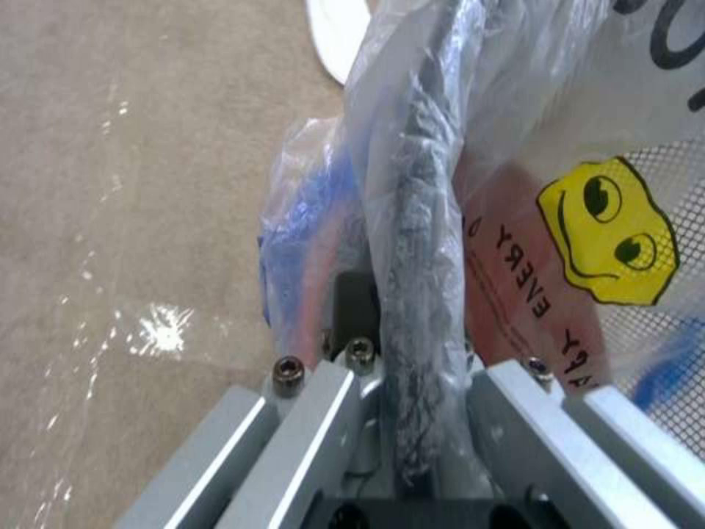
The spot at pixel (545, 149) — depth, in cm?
18.4 cm

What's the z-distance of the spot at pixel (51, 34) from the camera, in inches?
15.5 in

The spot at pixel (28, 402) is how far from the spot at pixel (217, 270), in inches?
7.3 in

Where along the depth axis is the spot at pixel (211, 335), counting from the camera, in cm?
39.0 cm

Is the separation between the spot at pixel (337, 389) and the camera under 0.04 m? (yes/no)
No

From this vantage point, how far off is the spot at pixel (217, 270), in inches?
16.0 in

